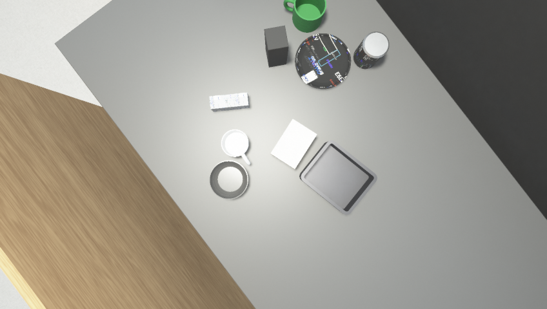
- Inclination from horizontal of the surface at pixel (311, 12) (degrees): 0
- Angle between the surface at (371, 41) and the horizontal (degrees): 0
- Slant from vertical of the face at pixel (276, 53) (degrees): 0
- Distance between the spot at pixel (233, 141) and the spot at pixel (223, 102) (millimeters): 112
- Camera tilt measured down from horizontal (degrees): 89
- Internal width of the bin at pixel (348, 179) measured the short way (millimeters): 115
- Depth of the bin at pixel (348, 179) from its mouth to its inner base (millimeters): 57
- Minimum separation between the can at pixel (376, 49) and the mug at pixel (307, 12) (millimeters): 119
